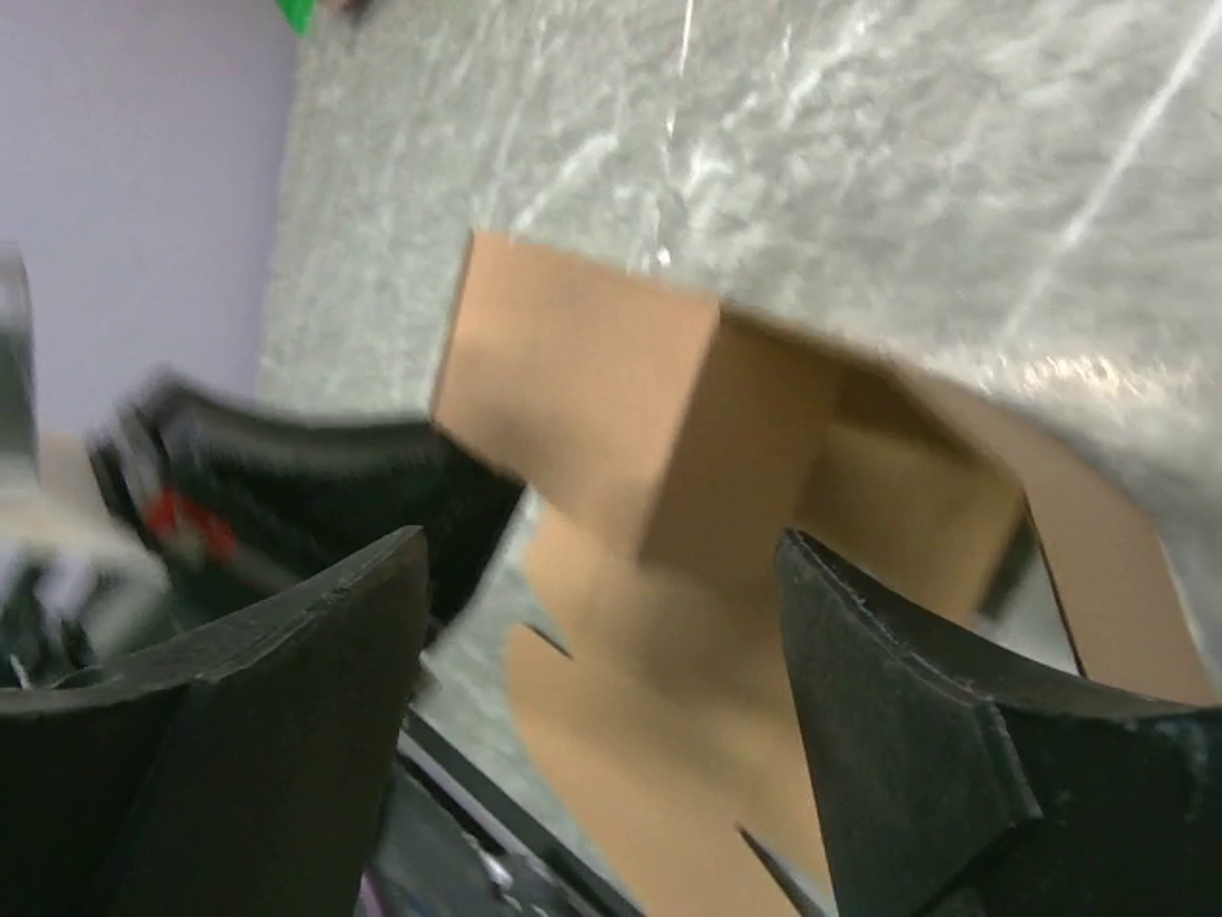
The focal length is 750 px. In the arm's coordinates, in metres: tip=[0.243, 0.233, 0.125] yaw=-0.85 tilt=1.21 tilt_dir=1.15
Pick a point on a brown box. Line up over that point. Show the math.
Brown box: at (676, 425)
Where the gripper would land: (675, 548)
Gap right in the picture ~ 0.009 m
Gap up in the picture ~ 0.025 m
Picture right, in the arm's axes = (cos(yaw), sin(yaw)) = (cos(-0.85), sin(-0.85)) = (0.660, -0.751)
Picture up, in the arm's axes = (-sin(yaw), cos(yaw)) = (0.751, 0.660)
Move = gap right * picture right + gap up * picture up = 0.009 * (0.660, -0.751) + 0.025 * (0.751, 0.660) = (0.025, 0.010) m
Target = tip + move = (0.243, 0.233) + (0.025, 0.010) = (0.268, 0.243) m
Distance to move = sqrt(0.025**2 + 0.010**2) = 0.027 m
Lined up before moving (within 0.02 m)? 0.027 >= 0.02, so no
